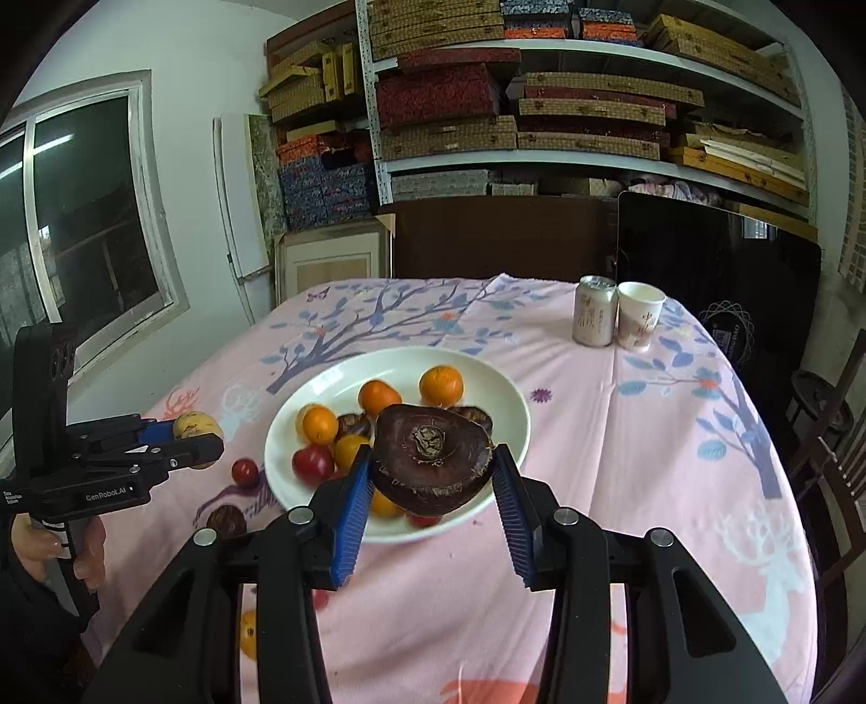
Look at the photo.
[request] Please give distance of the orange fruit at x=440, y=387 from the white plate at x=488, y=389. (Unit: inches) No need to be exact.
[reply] Around 2 inches, point to point.
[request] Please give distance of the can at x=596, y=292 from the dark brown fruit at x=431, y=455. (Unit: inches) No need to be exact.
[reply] Around 15 inches, point to point.
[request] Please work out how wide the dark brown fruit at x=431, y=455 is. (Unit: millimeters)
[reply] About 41 millimeters, judging by the image.
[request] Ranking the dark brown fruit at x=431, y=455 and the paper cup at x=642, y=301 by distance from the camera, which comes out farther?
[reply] The paper cup, by depth.
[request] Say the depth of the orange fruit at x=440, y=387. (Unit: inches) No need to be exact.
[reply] Close to 13 inches.
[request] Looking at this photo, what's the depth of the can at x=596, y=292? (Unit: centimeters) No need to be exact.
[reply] 41 centimeters, roughly.
